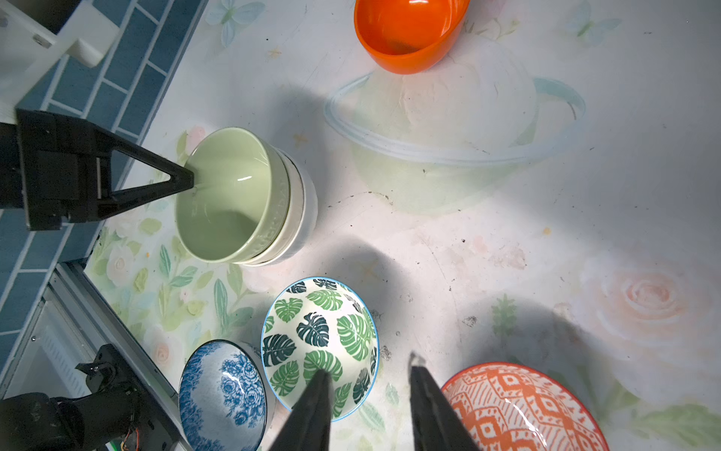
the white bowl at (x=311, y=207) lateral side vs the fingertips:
left
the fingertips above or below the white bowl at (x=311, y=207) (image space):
below
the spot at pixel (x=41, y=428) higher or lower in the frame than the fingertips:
lower
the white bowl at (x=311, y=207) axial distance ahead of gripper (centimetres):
17.5
